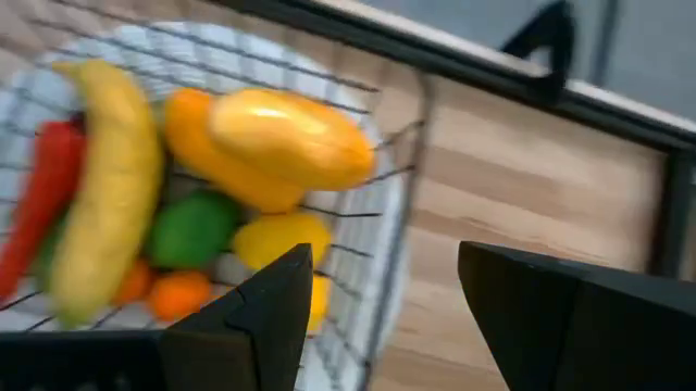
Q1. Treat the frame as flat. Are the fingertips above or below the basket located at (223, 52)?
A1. In the frame, the fingertips are below the basket located at (223, 52).

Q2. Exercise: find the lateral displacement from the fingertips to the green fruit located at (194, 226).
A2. 0.123 m left or so.

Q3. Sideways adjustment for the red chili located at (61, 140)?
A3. Around 0.199 m left.

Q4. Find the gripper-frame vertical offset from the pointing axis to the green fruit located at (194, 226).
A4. It's 0.050 m down in the gripper's frame.

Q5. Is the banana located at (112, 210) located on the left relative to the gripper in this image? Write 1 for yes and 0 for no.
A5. 1

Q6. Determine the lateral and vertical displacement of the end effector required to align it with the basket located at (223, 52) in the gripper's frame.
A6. The sideways and vertical offset from the gripper's axis to the basket located at (223, 52) is 0.126 m left and 0.066 m up.

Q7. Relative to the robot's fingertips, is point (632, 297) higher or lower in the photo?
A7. In the photo, point (632, 297) appears lower than the robot's fingertips.

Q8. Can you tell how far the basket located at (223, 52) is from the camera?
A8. Depth: 0.306 m.

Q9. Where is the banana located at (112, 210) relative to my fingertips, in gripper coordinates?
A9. Move 0.160 m left, 0.028 m down and 0.103 m forward.

